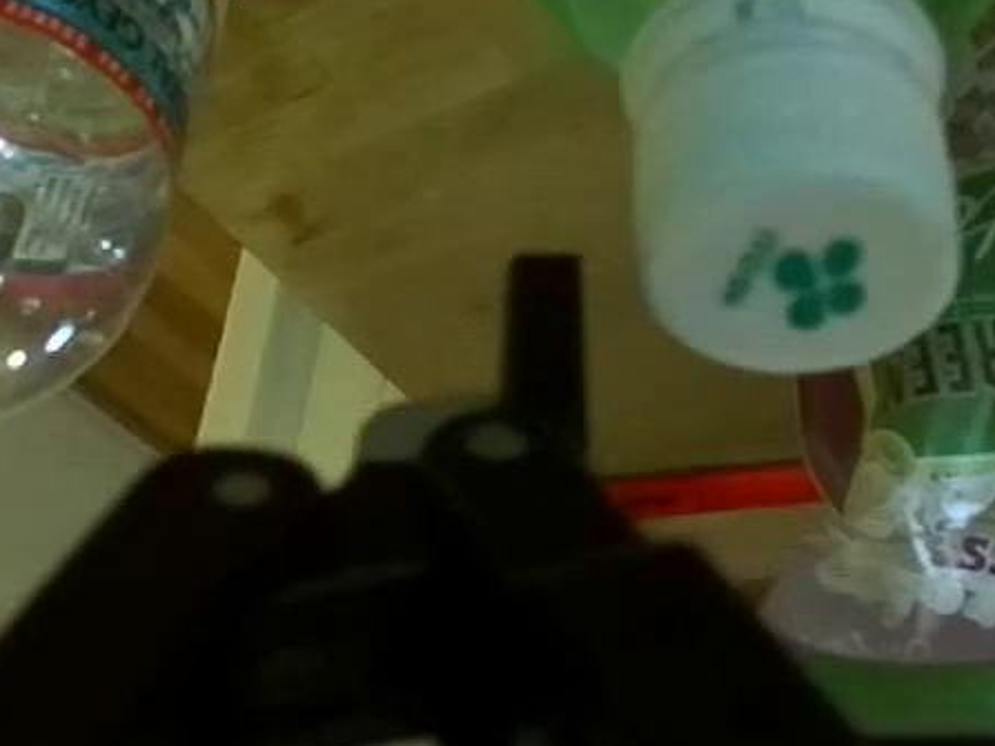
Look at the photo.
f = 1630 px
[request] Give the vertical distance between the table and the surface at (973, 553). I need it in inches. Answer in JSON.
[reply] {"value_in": 6.3}
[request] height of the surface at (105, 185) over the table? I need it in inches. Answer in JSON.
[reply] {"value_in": 5.7}
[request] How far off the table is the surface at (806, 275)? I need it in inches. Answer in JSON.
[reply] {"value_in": 8.4}
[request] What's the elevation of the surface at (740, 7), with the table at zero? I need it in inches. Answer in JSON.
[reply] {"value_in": 7.6}
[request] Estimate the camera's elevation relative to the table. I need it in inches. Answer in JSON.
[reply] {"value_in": 12.2}
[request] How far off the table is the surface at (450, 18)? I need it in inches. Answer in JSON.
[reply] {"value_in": 0.0}
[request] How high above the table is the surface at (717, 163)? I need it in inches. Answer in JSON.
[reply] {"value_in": 8.3}
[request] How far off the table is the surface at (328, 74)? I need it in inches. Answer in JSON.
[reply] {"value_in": 0.0}
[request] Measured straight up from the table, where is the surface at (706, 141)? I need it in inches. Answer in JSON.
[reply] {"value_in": 8.2}
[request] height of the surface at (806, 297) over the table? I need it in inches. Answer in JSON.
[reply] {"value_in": 8.4}
